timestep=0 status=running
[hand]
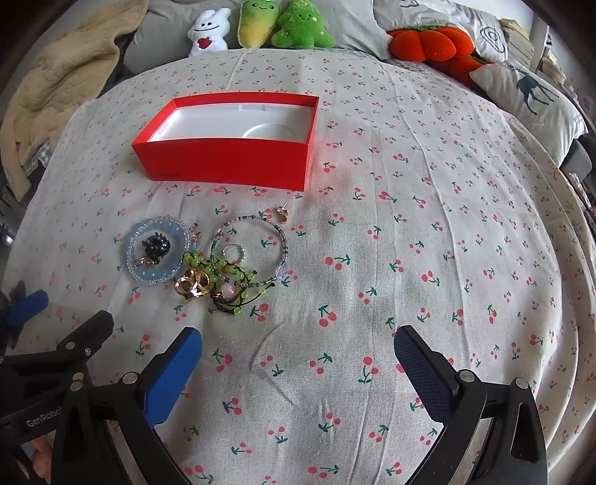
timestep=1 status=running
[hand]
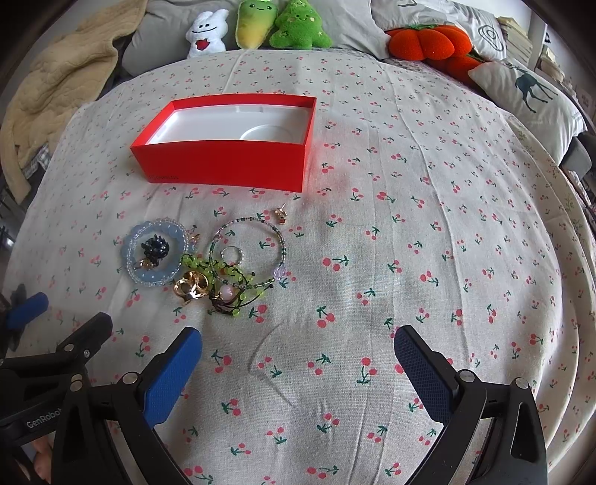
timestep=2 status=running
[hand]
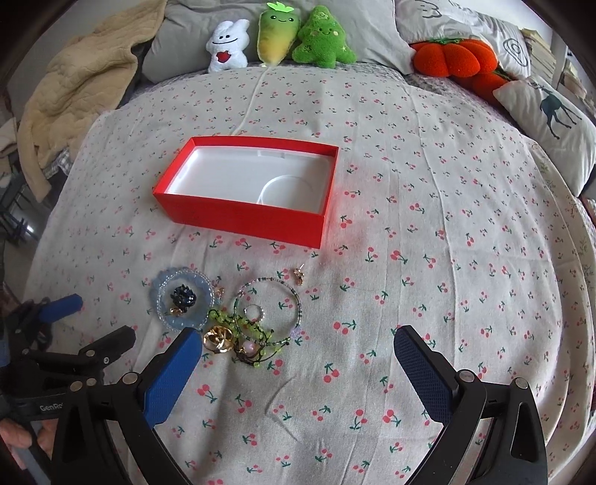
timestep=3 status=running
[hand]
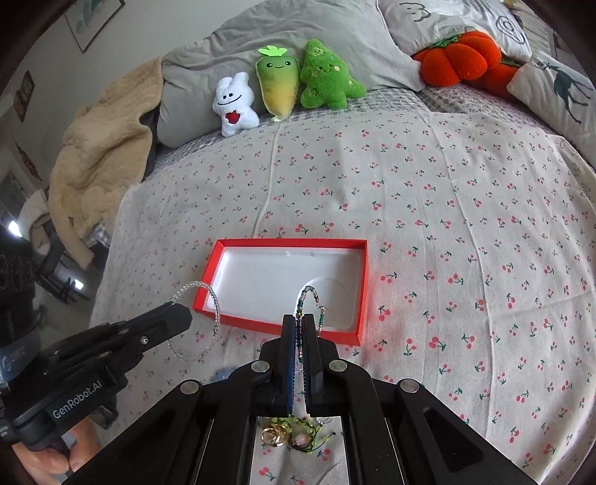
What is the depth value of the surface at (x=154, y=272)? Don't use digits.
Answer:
Thirty-seven centimetres
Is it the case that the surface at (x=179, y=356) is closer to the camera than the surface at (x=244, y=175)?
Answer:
Yep
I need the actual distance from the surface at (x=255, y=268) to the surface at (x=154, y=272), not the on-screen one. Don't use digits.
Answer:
Twenty-five centimetres
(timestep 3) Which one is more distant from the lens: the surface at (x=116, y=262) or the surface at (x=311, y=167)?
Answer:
The surface at (x=116, y=262)
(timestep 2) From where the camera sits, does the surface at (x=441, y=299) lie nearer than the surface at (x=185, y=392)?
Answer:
Nope
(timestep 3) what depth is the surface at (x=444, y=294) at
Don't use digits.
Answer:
Twenty-one centimetres
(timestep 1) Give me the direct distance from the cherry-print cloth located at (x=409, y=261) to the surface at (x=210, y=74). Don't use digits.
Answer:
Forty-six centimetres
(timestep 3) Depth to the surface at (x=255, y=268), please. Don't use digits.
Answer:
Twenty-six centimetres
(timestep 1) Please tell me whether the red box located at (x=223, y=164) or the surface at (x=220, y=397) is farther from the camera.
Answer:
The red box located at (x=223, y=164)
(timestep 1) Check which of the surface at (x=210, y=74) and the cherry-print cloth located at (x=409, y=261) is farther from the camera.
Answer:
The surface at (x=210, y=74)
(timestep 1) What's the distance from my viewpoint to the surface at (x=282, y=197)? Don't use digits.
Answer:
Twenty centimetres
